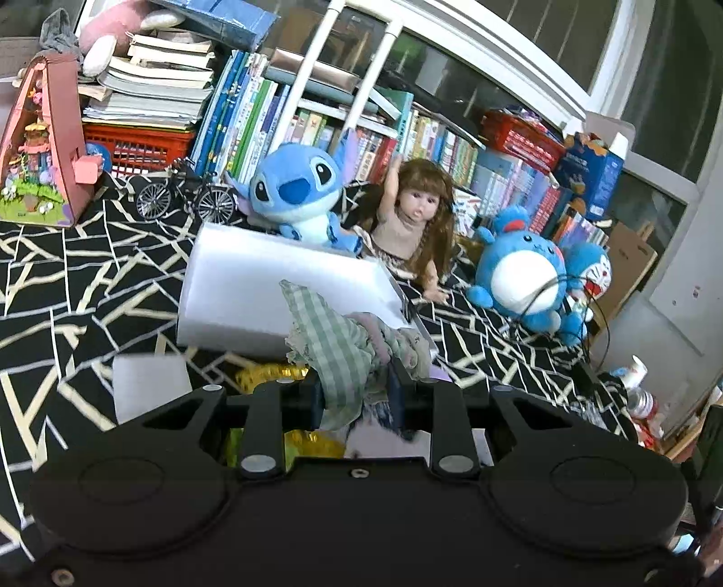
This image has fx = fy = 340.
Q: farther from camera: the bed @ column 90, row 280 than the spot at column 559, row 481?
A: Yes
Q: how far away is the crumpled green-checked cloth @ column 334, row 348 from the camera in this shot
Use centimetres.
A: About 13.7cm
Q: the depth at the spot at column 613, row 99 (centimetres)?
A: About 74.4cm
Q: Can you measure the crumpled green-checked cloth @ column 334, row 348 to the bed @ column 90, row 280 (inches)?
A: About 13.0in
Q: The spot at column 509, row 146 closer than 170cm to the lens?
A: Yes
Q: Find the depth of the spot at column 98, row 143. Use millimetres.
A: About 396mm
